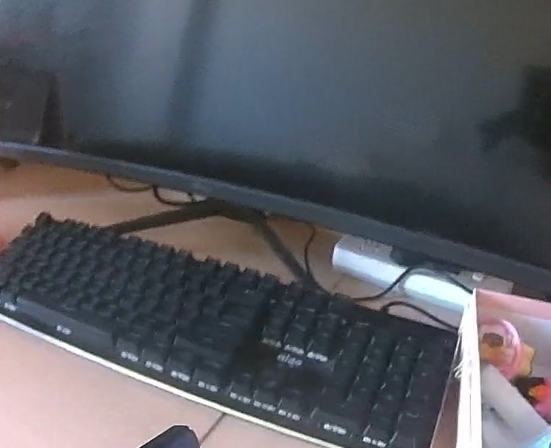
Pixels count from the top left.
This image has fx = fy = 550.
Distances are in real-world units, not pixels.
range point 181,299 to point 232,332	5.9 centimetres.
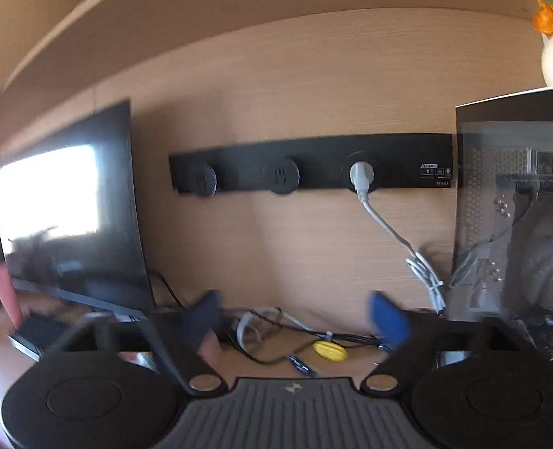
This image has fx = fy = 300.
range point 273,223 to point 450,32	45.8 centimetres.
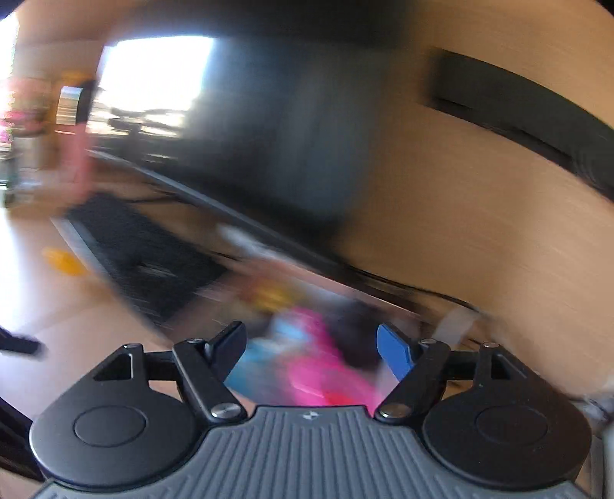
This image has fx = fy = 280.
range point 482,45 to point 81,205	69.2 centimetres.
